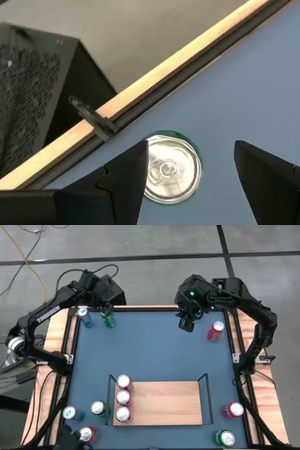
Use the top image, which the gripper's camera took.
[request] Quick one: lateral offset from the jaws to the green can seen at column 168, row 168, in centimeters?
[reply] Probably 1.4 cm to the left.
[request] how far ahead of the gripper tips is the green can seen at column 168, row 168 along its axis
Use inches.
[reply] 1.6 in along the approach axis.
